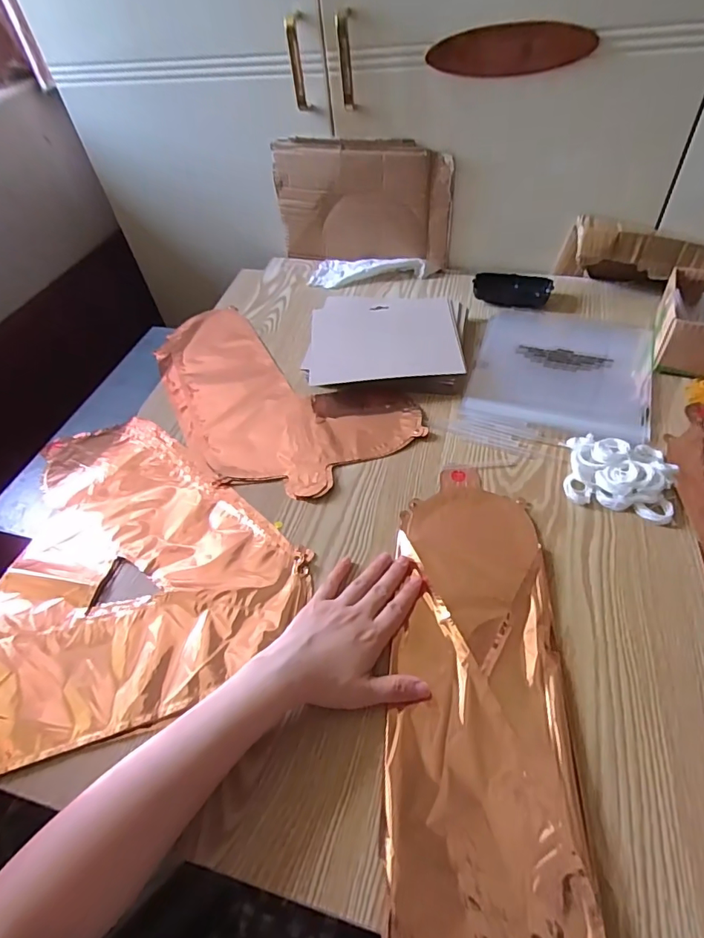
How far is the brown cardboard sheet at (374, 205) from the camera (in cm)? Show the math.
Edges: (278, 205), (452, 205)
Actual size: about 27.4 cm
Apparent size = 452 - 278 = 174 px
Focal length: about 480 px
Distance from the camera = focal length * actual size / apparent size = 480 * 27.4 / 174 = 75.6 cm
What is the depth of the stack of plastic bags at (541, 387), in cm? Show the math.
Edges: (468, 379), (652, 378)
Actual size: about 22.8 cm
Apparent size = sqrt((652 - 468)^2 + (379 - 378)^2) = 184 px
Distance from the camera = focal length * actual size / apparent size = 480 * 22.8 / 184 = 59.5 cm
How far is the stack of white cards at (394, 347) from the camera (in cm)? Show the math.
Edges: (305, 356), (461, 344)
Actual size: about 21.5 cm
Apparent size = sqrt((461 - 305)^2 + (356 - 344)^2) = 156 px
Distance from the camera = focal length * actual size / apparent size = 480 * 21.5 / 156 = 66.2 cm
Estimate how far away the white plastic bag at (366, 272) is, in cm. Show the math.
Edges: (309, 276), (425, 273)
Actual size: about 18.6 cm
Apparent size = sqrt((425 - 309)^2 + (276 - 273)^2) = 116 px
Distance from the camera = focal length * actual size / apparent size = 480 * 18.6 / 116 = 77.0 cm
